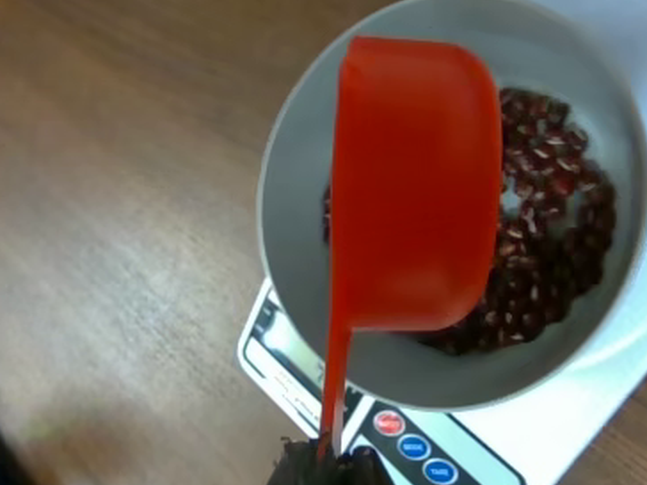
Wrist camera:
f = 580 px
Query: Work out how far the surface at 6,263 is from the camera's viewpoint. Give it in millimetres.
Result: Its depth is about 457 millimetres.
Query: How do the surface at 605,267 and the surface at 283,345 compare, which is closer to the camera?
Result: The surface at 605,267 is closer.
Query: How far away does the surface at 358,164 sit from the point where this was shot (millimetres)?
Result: Estimated at 96 millimetres.
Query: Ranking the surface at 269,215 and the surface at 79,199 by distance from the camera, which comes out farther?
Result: That's the surface at 79,199.
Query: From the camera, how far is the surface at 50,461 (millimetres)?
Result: The depth is 418 millimetres.
